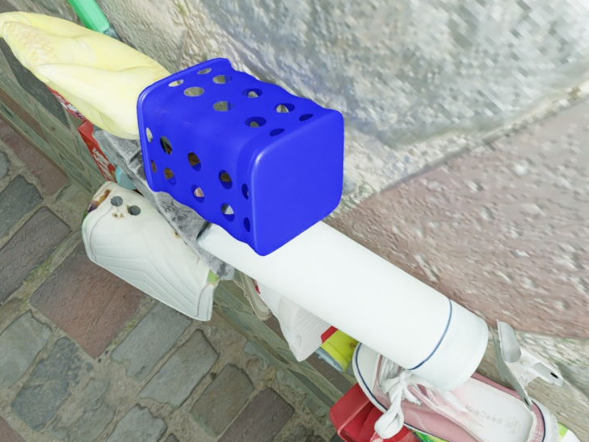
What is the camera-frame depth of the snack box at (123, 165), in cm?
103.6
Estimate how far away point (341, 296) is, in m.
0.538
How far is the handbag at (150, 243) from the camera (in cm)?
98.3
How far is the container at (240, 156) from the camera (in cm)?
49.3
